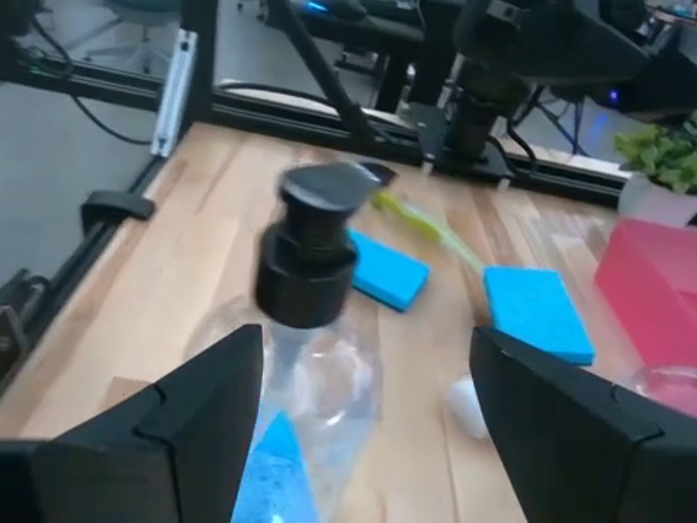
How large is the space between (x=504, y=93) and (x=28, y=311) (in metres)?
0.528

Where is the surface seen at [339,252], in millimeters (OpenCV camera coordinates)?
(-3, -3, 129)

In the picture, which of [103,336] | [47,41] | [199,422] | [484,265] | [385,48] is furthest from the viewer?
[385,48]

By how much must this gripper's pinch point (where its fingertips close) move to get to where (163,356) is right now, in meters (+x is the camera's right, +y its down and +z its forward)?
(-0.134, 0.047, 0.212)

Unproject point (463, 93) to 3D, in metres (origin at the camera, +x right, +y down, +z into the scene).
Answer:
(0.140, -0.204, 0.584)

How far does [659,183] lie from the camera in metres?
0.584

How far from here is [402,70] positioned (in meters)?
1.068

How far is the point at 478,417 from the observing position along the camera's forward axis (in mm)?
321

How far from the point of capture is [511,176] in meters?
0.642

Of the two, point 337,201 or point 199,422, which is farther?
point 337,201

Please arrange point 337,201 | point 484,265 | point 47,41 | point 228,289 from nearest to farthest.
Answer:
point 337,201 < point 228,289 < point 484,265 < point 47,41

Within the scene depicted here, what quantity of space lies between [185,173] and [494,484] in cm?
42.2

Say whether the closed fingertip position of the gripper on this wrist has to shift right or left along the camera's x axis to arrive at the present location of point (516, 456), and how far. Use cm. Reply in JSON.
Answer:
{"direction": "right", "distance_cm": 2.7}

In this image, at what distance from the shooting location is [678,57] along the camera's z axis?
281mm

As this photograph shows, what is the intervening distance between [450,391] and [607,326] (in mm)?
219

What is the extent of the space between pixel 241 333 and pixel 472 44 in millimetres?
305

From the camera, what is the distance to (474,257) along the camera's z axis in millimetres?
476

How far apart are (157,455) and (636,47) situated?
1.075 feet

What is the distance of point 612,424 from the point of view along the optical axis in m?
0.064

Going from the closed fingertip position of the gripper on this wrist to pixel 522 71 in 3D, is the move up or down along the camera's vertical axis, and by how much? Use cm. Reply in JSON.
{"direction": "up", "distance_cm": 14.3}

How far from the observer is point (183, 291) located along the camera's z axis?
1.228 feet

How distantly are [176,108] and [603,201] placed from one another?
1.898 feet

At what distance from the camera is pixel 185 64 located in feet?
1.771

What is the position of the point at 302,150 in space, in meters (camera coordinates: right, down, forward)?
(-0.061, -0.145, 0.617)

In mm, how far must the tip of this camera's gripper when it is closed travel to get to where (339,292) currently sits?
29

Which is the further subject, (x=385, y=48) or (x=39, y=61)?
(x=385, y=48)

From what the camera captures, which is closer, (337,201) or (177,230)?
(337,201)
